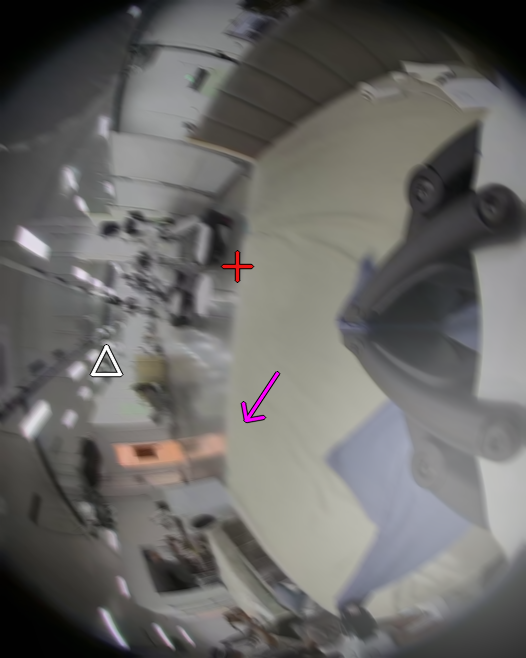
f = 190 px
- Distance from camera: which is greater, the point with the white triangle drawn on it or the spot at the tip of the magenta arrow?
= point with the white triangle drawn on it
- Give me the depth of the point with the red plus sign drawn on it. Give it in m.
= 2.02
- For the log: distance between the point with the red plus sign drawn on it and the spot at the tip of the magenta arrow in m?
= 1.67
